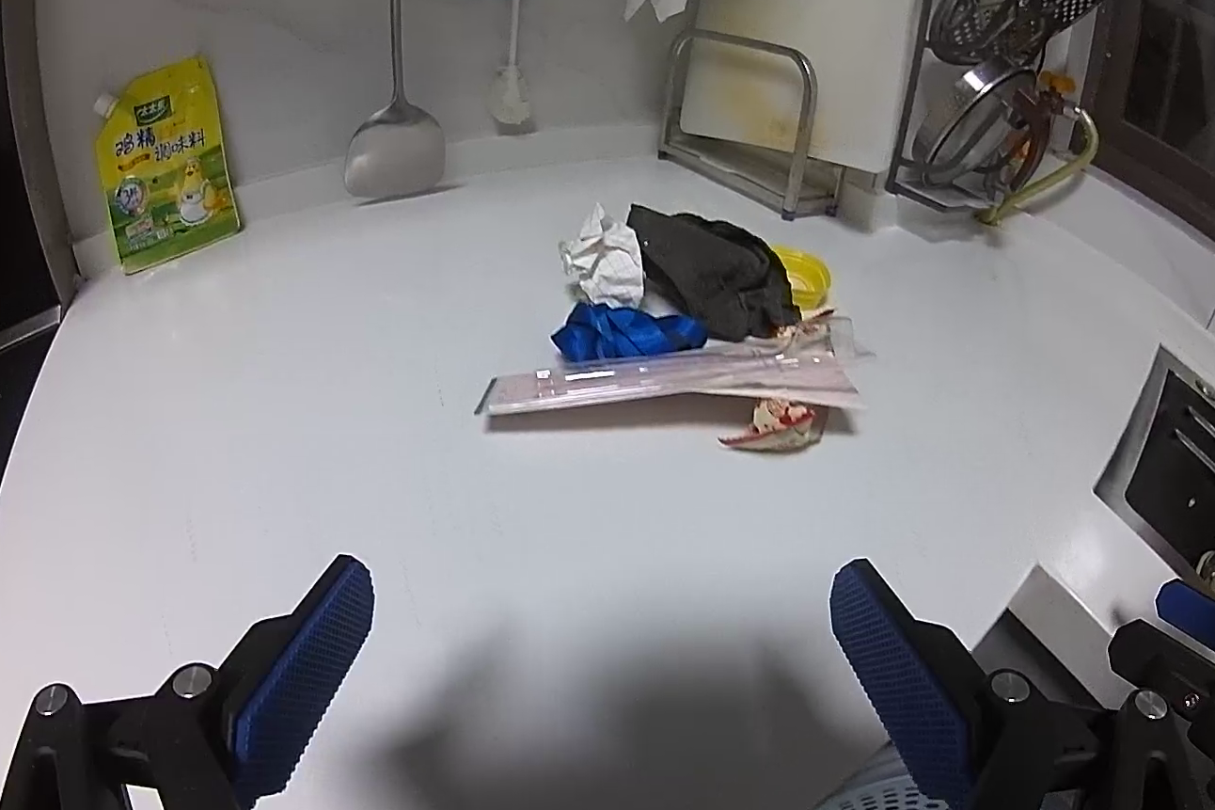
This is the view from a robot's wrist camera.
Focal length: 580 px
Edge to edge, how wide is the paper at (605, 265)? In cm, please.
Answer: 5.2
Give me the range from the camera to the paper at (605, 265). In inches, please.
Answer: 12.8
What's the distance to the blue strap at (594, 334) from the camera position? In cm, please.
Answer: 29.6
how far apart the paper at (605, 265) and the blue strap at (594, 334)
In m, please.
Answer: 0.054
